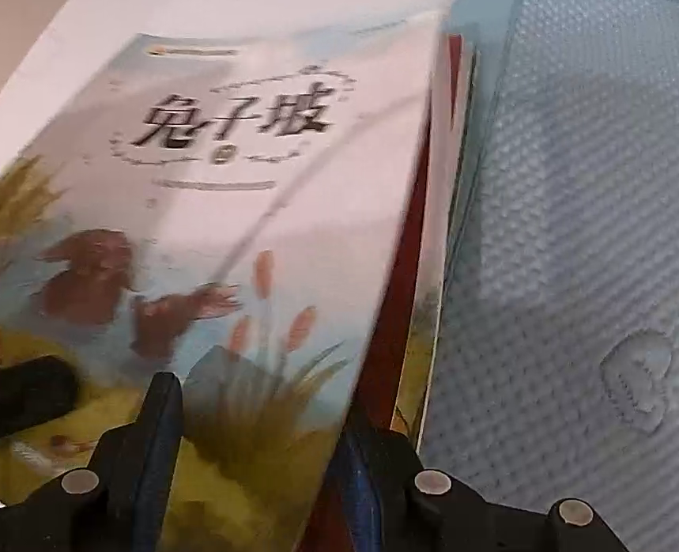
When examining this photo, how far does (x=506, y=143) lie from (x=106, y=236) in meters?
0.16

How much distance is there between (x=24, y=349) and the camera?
12.0 centimetres

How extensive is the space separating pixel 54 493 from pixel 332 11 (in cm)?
28.1

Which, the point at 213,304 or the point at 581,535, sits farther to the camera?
the point at 213,304

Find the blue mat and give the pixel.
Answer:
(677, 219)

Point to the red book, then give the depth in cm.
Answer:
(408,306), 14.2 cm

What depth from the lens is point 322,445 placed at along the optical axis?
0.10 meters

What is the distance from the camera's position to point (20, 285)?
0.426 ft

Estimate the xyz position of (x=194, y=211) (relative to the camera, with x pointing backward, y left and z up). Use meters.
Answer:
(-0.147, 0.045, 0.020)

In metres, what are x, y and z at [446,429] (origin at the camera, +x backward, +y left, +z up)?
(-0.158, -0.037, -0.051)

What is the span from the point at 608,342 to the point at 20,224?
0.684ft

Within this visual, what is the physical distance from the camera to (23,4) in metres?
0.93

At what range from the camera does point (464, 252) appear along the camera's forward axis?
180 millimetres

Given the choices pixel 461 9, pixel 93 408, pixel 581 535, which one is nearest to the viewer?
pixel 581 535

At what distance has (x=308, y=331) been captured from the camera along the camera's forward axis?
121 millimetres

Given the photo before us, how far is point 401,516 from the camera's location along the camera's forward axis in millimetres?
77

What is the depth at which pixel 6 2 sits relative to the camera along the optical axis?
2.902 feet

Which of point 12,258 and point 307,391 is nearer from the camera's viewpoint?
point 307,391

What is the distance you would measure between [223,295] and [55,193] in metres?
0.08
